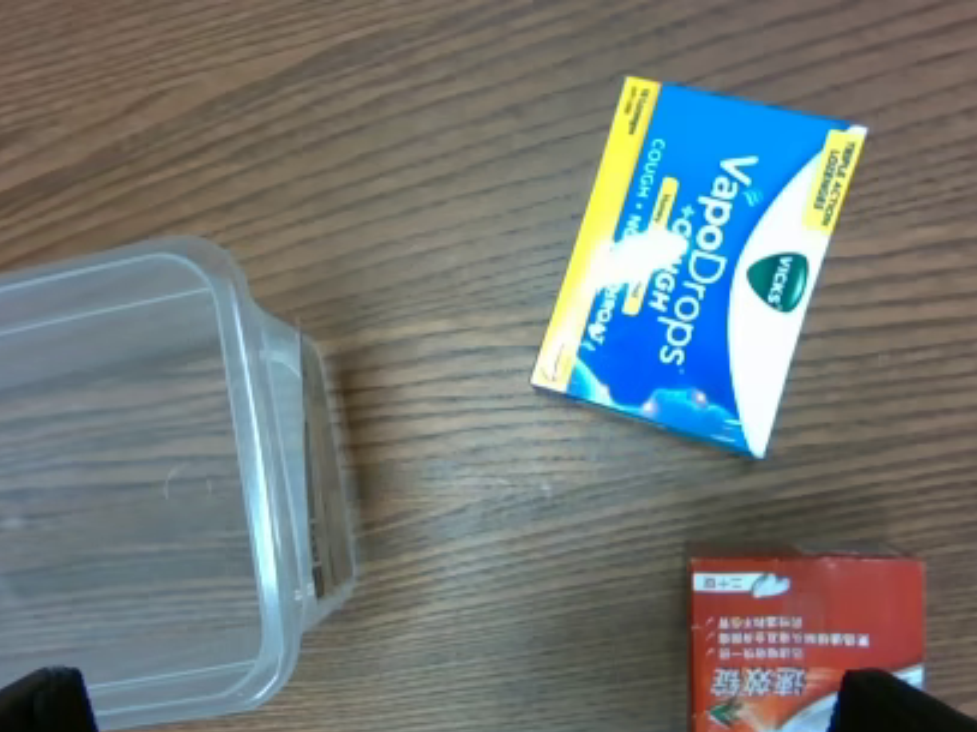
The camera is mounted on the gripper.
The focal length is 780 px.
Operator: Relative to my gripper, is the red box @ [805, 615] on the left or the right?
1) left 2) right
Robot: 2
Operator: L/R offset to the container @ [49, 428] from the tips?
1) right by 0.174 meters 2) left by 0.174 meters
Robot: 2
Operator: Determine how far the end effector tips are from the blue lozenge box @ [726, 176].
1) 0.136 meters 2) 0.223 meters
Robot: 2
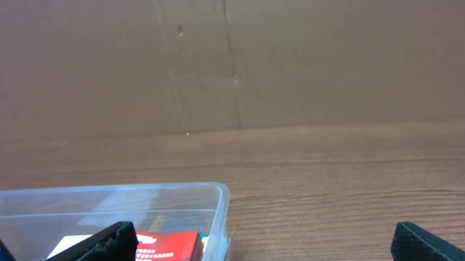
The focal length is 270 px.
Operator: Relative to my gripper, is the container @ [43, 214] on the left or the right?
1) left 2) right
Robot: 1
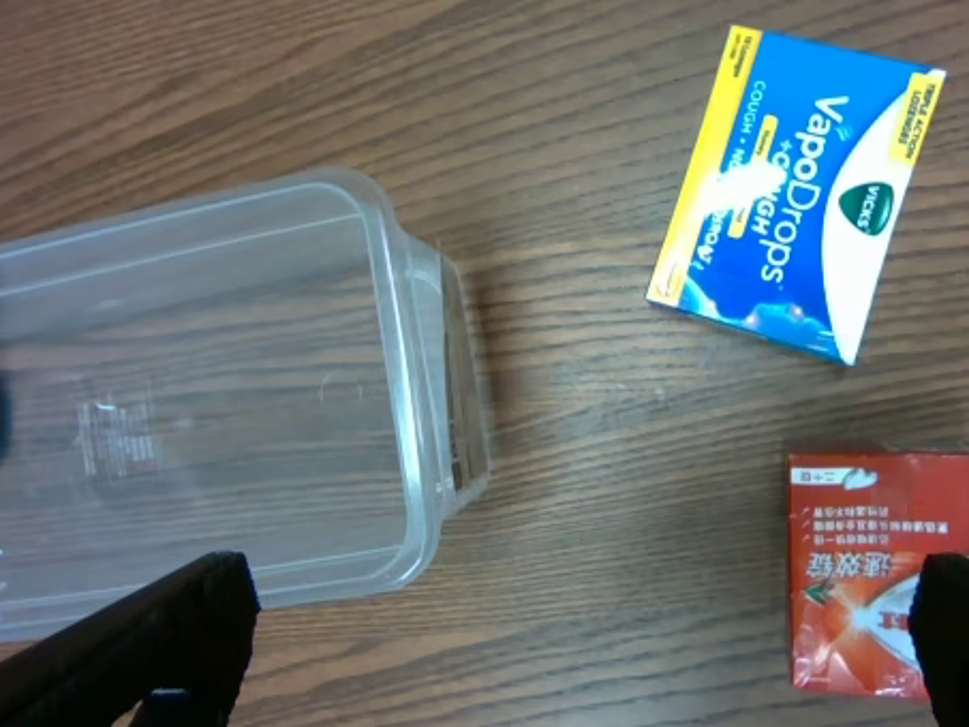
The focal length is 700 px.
Operator: Relative to my gripper, is the red box @ [886, 505] on the left or the right?
1) right 2) left
Robot: 1
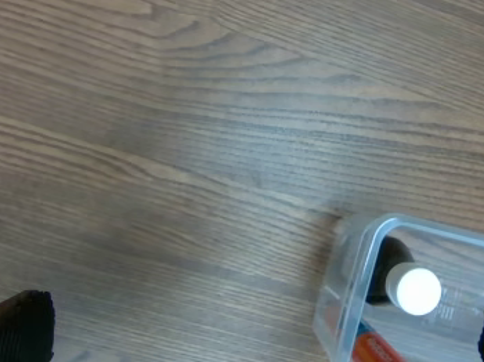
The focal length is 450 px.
Operator: Relative to my gripper, is the white cap @ [412, 282] on the left or the right?
1) left 2) right
Robot: 2
